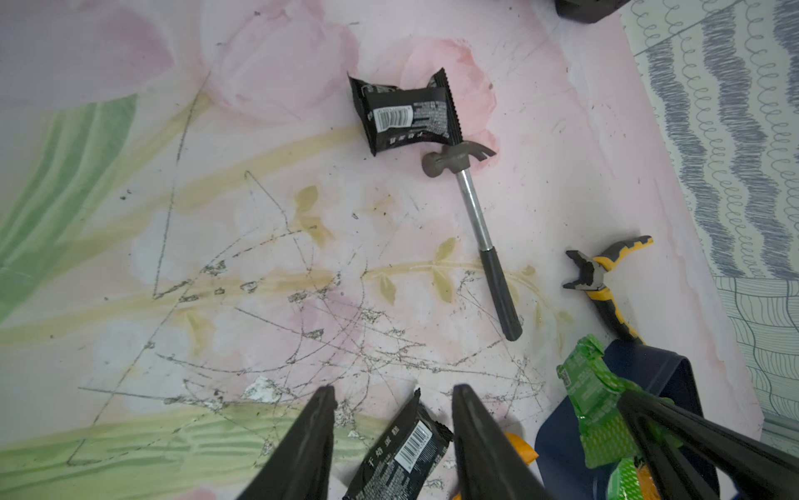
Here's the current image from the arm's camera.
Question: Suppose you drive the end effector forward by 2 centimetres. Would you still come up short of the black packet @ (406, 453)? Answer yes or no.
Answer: Yes

